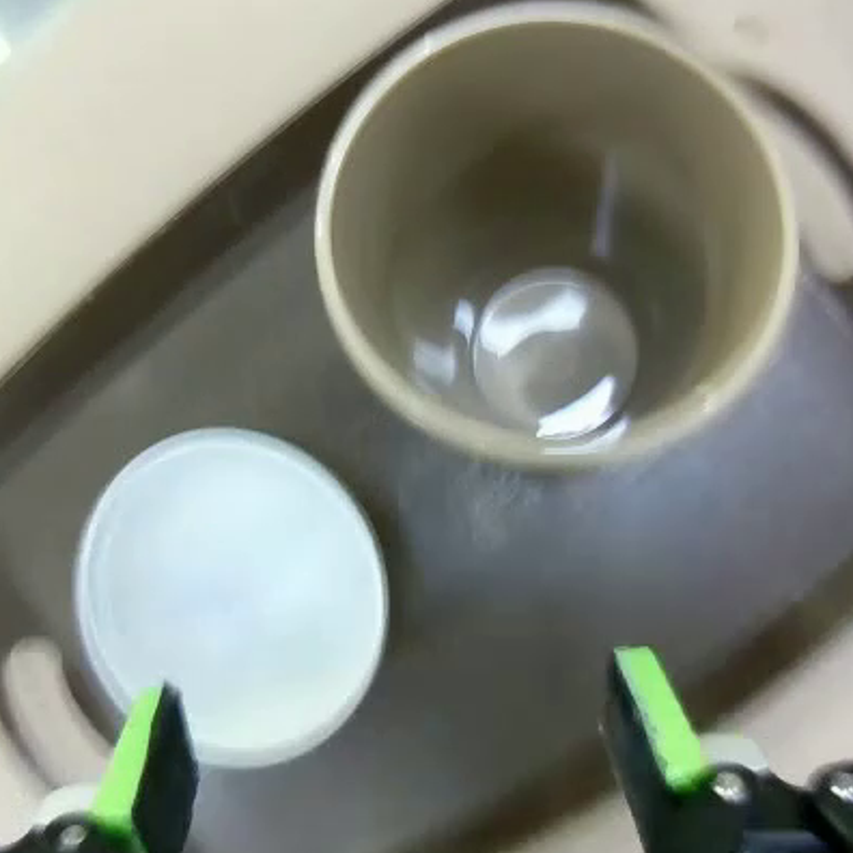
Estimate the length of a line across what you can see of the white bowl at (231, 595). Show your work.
Real size ≈ 12.3 cm
Edges: (93, 506), (372, 682)
Apparent size = √((372 − 93)² + (682 − 506)²) = 330 px
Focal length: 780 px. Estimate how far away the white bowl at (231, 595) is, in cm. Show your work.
Distance from the camera = focal length × real size ÷ apparent size = 780 × 12.3 ÷ 330 = 29.1 cm
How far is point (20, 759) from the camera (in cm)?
29.9
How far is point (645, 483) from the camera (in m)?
0.274
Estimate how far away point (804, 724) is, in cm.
26.3
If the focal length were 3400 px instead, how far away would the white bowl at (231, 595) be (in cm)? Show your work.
Distance from the camera = focal length × real size ÷ apparent size = 3400 × 12.3 ÷ 330 = 126.7 cm
